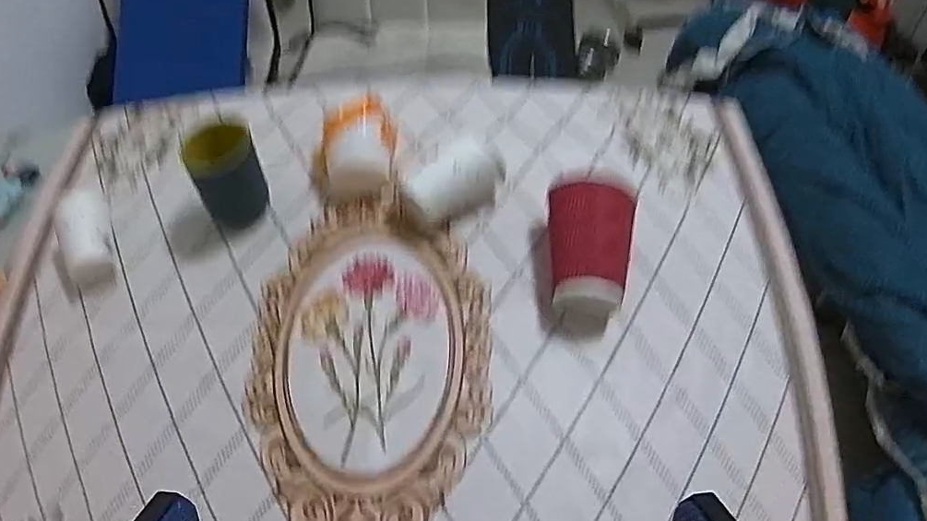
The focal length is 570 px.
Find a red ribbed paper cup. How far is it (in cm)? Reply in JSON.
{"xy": [588, 245], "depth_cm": 46.6}
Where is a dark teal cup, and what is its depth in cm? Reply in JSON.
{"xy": [226, 171], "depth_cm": 46.8}
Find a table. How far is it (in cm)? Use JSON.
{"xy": [606, 492], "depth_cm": 44.1}
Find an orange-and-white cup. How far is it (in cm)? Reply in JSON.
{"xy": [359, 148], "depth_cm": 52.0}
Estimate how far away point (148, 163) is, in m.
0.60
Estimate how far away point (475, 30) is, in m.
1.15
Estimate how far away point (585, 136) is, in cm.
60.8
